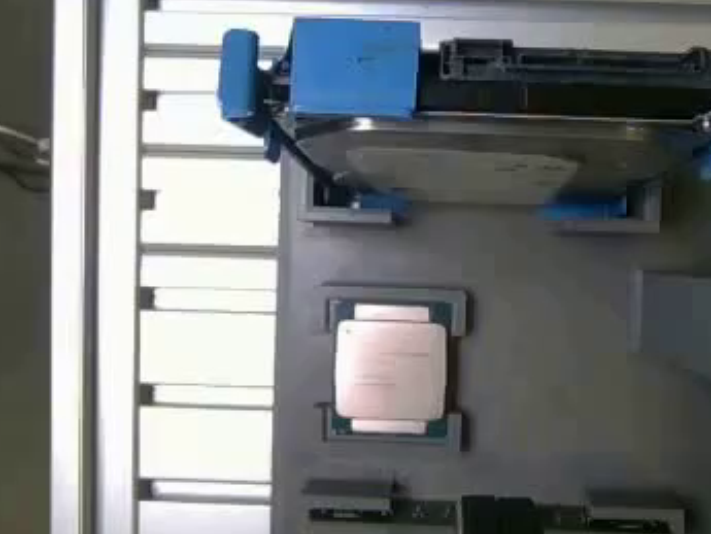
| the spot at pixel (40, 368) depth (from camera) | 1.211 m |
| the spot at pixel (79, 285) depth (from camera) | 0.340 m |
| the spot at pixel (81, 386) depth (from camera) | 0.341 m |
| the spot at pixel (145, 75) depth (from camera) | 0.339 m |
| the spot at pixel (567, 522) depth (from camera) | 0.303 m |
